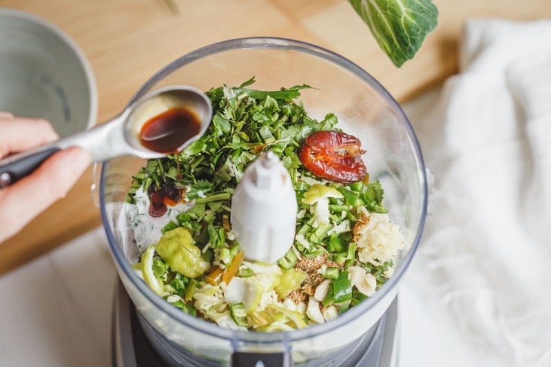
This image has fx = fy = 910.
**Question:** Estimate the camera's range to the clear plastic food processor bowl at (317, 101). (Unit: mm)
**Answer:** 588 mm, roughly.

**Question:** Please report the distance between the lens and the food processor base at (153, 345). (Unit: mm)
**Answer:** 540 mm.

**Question:** Okay, the spot at pixel (255, 301) versus the spot at pixel (543, 220): which one's closer to the camera?
**Answer:** The spot at pixel (255, 301) is in front.

**Question:** Distance from the clear plastic food processor bowl at (317, 101) to the spot at pixel (14, 41), in mm?
**Answer:** Just about 243 mm.

**Question:** Give me the range from the camera to the spot at pixel (14, 41). (Unit: mm)
**Answer:** Close to 674 mm.

**Question:** If you measured straight from the food processor base at (153, 345) to the spot at pixel (543, 220) with a ruler, what would you get, in mm?
**Answer:** Around 283 mm.

**Question:** I need the actual distance from the spot at pixel (386, 264) to the spot at pixel (255, 301), not the on-screen one. (Unit: mm)
**Answer:** Somewhere around 83 mm.

**Question:** What distance is the spot at pixel (386, 264) from the camera at, in mm?
**Answer:** Maybe 518 mm.

